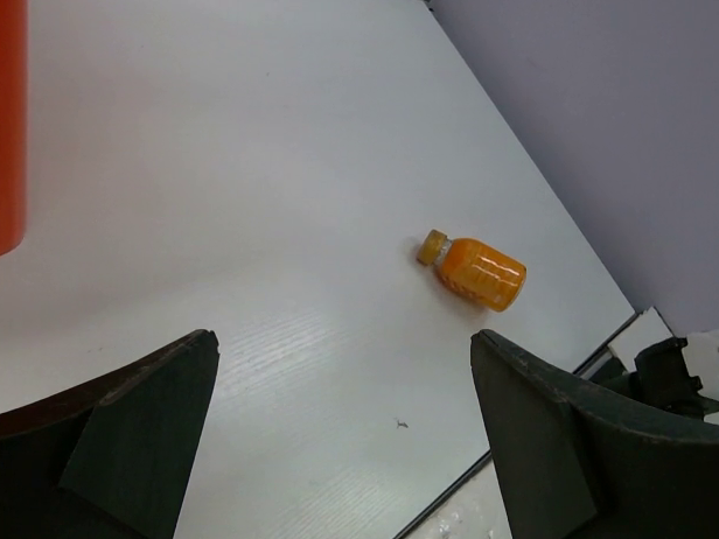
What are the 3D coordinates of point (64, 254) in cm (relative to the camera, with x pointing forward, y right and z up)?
(34.6, -22.4, 1.1)

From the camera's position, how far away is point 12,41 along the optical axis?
0.20 m

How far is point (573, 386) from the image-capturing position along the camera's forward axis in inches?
3.54

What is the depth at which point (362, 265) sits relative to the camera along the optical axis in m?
0.49

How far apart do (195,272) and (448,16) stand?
2.647ft

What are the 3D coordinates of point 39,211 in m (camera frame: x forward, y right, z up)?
(0.351, -0.247, 0.045)

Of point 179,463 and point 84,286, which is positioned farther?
point 84,286

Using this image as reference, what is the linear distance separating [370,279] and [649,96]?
22.19 inches

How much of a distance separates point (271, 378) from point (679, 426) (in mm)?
347

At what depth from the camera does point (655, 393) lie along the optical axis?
0.49 m

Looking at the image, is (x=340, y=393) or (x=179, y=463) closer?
(x=179, y=463)

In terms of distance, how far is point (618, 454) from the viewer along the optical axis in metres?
0.06

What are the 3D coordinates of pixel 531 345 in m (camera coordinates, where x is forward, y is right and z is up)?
(0.573, 0.218, -0.097)

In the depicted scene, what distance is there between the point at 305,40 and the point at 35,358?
515mm

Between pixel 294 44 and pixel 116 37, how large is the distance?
226 millimetres

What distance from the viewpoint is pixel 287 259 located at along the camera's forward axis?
1.461 ft

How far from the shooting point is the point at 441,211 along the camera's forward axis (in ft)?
1.98

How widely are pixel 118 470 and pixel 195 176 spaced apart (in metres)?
0.39

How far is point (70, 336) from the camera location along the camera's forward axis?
322 mm

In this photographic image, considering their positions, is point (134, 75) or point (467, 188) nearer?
point (134, 75)

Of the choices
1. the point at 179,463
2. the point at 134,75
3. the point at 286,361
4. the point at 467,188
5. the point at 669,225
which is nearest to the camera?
the point at 179,463

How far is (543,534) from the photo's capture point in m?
0.09

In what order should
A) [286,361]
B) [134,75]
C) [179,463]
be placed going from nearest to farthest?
[179,463] < [286,361] < [134,75]
